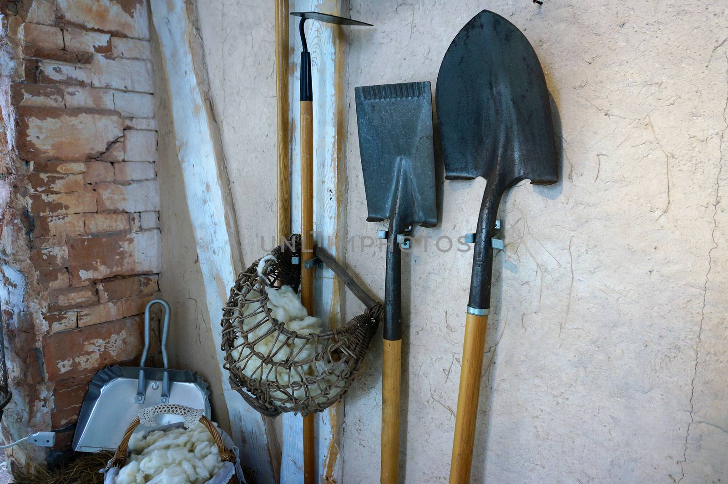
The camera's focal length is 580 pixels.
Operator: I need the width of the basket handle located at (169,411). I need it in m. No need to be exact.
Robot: Something like 0.2 meters.
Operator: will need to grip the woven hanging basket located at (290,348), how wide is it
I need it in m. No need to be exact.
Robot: I'd put it at 0.3 meters.
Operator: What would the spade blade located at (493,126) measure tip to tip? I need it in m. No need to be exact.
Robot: Somewhere around 0.4 meters.
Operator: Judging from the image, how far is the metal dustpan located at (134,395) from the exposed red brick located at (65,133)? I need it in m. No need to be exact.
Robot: About 0.6 meters, straight-line.
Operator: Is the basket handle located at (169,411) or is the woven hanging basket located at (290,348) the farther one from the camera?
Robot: The basket handle, I'd say.
